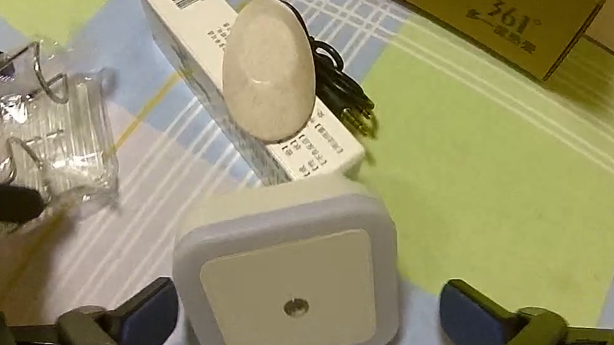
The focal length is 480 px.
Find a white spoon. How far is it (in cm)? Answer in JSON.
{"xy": [269, 79], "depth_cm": 16.0}
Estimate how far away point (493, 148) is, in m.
0.204
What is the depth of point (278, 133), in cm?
16.2
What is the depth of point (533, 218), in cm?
19.1
